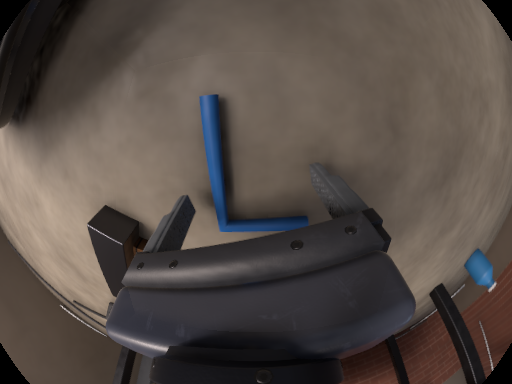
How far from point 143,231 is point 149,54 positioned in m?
0.210

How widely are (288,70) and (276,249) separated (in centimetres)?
13.7

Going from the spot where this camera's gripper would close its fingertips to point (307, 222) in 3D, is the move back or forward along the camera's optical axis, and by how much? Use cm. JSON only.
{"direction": "forward", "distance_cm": 2.6}

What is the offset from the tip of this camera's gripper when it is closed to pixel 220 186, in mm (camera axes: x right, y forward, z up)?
(-25, 2, 2)

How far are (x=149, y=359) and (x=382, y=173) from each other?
3.004 meters

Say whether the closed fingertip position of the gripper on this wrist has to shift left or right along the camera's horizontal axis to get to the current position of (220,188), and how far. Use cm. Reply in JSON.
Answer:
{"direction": "left", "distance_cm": 2.5}

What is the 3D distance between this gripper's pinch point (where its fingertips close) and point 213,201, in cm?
4.8

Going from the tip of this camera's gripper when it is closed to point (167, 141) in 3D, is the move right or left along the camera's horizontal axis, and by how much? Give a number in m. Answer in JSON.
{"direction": "left", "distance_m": 0.077}

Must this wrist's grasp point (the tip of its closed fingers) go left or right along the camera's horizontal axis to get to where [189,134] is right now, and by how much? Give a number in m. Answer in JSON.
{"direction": "left", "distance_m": 0.053}

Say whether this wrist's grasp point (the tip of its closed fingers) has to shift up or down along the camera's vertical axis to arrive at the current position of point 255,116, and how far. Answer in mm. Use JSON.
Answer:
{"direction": "up", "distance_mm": 61}

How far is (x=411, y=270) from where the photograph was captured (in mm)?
299

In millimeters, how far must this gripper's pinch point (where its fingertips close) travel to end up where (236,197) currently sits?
29

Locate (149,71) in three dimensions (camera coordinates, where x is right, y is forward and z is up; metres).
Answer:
(-0.096, 0.115, 0.108)

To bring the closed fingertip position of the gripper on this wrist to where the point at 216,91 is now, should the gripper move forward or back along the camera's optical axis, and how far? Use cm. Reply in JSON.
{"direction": "back", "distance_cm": 2.5}

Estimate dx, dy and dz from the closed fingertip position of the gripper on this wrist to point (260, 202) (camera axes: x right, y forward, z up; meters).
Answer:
(0.011, 0.028, -0.013)

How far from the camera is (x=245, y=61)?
0.119 m

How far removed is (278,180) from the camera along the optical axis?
0.172 metres

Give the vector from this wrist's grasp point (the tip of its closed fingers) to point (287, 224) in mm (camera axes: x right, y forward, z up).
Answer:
(39, 26, -36)

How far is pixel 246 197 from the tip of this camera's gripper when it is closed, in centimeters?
2.7

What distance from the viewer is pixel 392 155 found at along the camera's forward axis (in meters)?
0.159
